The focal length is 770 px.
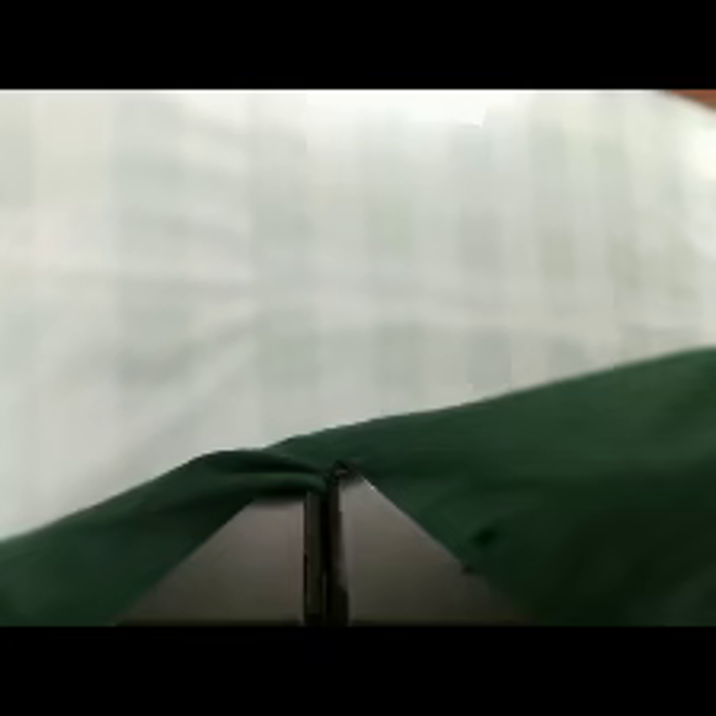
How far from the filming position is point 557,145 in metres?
0.59

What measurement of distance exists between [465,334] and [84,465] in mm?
260

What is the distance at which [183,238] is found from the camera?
0.41m

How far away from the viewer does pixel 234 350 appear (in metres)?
0.42

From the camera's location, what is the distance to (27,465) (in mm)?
352

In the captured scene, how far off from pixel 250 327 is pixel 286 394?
0.139 ft

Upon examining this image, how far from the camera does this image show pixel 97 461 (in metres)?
0.37

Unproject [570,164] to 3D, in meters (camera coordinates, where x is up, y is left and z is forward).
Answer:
(0.161, -0.185, 0.599)

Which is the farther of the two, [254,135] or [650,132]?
[650,132]

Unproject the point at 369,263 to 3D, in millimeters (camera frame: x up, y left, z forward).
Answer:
(66, -22, 477)

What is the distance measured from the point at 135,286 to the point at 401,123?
224mm

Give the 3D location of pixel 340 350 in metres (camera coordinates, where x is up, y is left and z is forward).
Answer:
(0.012, -0.004, 0.455)

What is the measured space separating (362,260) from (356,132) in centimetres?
8.5

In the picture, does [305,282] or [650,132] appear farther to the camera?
[650,132]

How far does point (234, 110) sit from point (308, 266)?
0.327 feet

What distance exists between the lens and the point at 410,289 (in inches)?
19.35

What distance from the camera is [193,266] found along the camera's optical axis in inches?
16.29

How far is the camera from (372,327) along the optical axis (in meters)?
0.47

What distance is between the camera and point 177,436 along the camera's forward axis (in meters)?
0.39

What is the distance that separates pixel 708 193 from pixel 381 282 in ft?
1.28

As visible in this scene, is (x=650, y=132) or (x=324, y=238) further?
(x=650, y=132)
